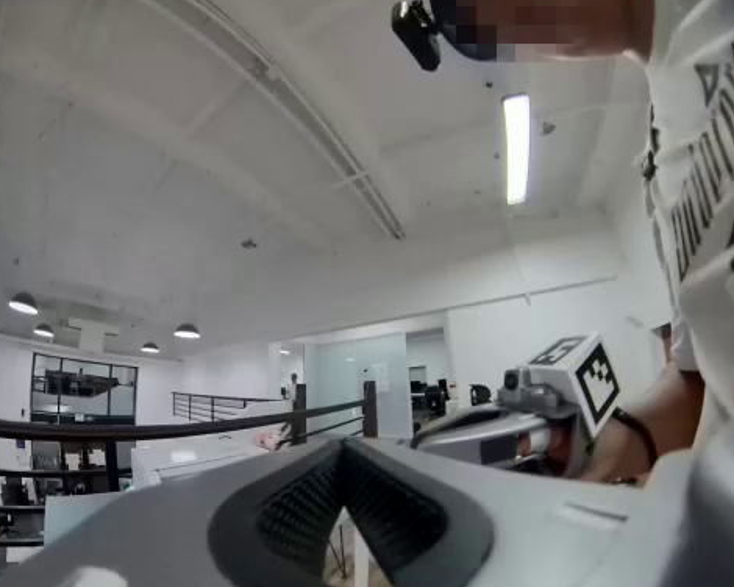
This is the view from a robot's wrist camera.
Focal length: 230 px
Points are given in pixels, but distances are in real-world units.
The estimated distance from the spot at (352, 352) to the spot at (342, 228) is 10.1 feet.
The z-distance from the camera to the spot at (266, 420) is 5.0 feet.
The distance separating the spot at (266, 420) and the spot at (192, 430) is roughly 2.0 feet.
The spot at (203, 370) has a depth from the camera of 17.3 feet.
Comparing the spot at (342, 228) with the spot at (378, 155), the nearer to the camera is the spot at (378, 155).
The spot at (233, 153) lies at roughly 7.2 feet from the camera.
